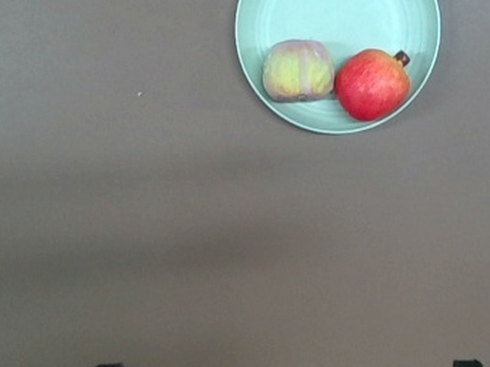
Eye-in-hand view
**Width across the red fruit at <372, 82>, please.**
I'd say 0.078m.

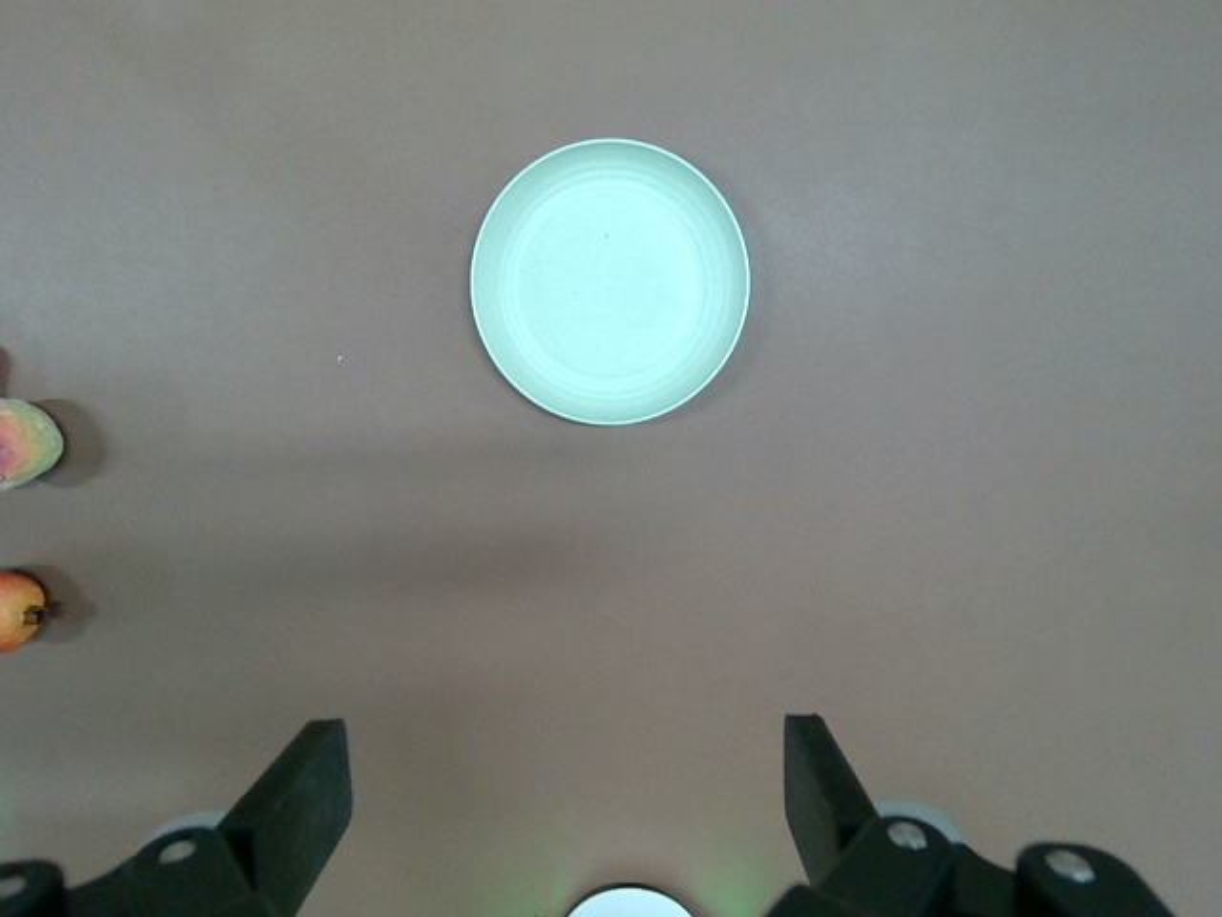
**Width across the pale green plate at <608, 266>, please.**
I'd say 0.225m.

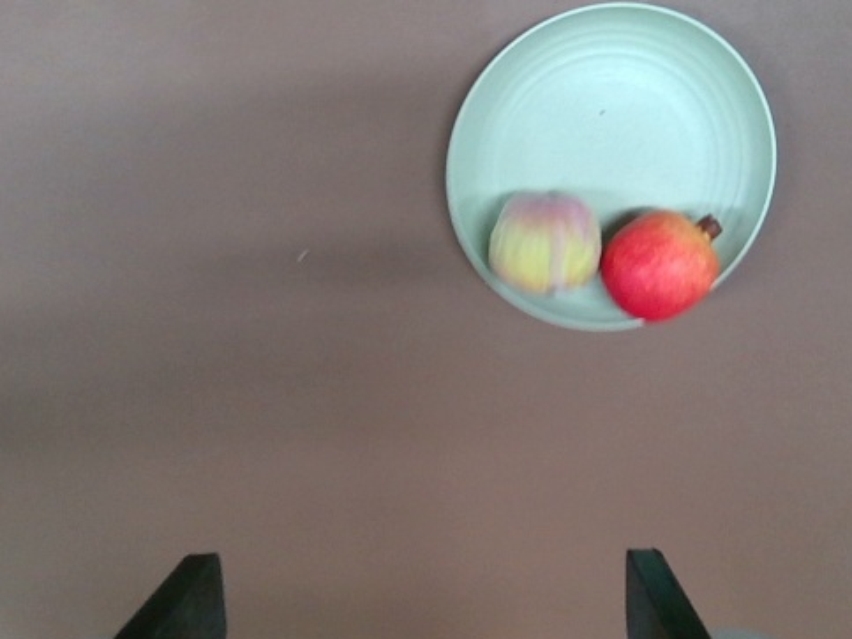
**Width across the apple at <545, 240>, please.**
I'd say 0.075m.

